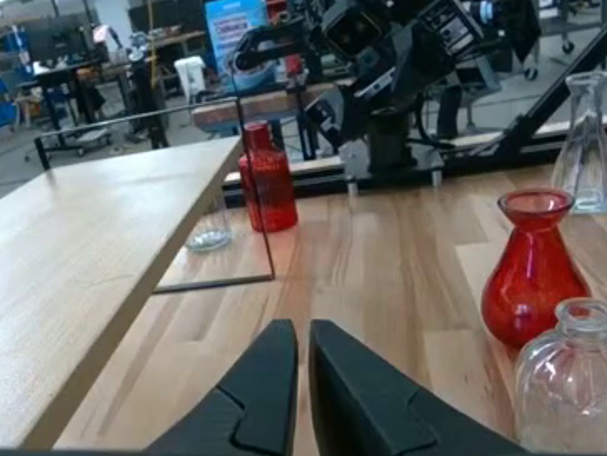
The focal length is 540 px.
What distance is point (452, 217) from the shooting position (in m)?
0.603

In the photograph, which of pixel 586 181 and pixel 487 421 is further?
pixel 586 181

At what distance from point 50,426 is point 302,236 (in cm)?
48.3

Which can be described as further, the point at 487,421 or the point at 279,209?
the point at 279,209

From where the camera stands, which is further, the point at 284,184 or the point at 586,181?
the point at 284,184

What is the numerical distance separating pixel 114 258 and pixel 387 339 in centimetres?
22.9

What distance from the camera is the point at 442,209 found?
0.629m

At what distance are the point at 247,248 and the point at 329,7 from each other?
0.884 feet

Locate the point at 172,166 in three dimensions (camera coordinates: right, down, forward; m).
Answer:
(-0.104, -0.049, 0.422)

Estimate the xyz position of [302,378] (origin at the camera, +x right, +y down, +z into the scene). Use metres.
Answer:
(-0.001, 0.106, 0.380)

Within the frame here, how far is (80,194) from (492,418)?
31.5 centimetres

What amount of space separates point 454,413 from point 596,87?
552mm

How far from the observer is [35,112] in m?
4.342

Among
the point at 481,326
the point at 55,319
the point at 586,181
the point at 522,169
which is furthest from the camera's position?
the point at 522,169

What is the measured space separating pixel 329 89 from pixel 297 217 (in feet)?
0.560

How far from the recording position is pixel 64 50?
13.942 feet

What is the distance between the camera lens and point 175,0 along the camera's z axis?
14.070ft

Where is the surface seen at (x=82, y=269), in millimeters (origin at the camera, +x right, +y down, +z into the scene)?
(-106, 20, 250)

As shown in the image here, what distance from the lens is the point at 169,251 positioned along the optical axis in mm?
273

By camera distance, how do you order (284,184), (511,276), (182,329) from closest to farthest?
(511,276) → (182,329) → (284,184)

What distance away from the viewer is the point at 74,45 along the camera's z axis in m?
4.258

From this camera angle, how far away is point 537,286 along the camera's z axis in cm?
35.0

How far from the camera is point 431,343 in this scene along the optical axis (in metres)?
0.400
